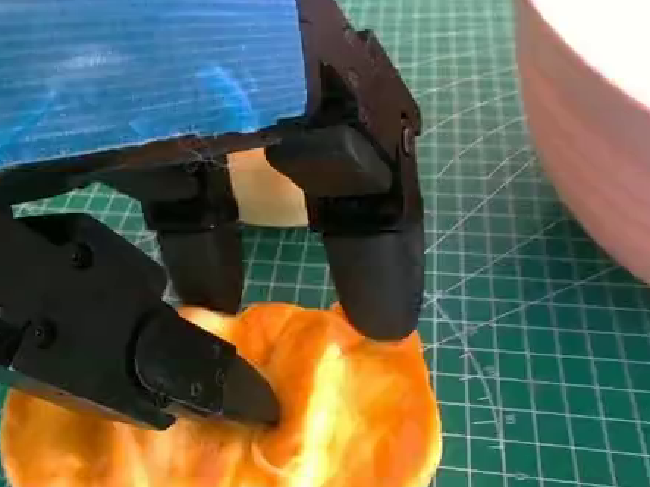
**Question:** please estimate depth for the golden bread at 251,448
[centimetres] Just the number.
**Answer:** 13.4

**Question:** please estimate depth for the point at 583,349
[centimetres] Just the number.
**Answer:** 19.0

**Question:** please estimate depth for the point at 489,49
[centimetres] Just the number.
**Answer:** 29.1

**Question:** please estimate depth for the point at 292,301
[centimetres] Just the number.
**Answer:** 20.6

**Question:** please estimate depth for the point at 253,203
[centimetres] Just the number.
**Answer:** 21.1

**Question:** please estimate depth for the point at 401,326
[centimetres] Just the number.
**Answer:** 14.2

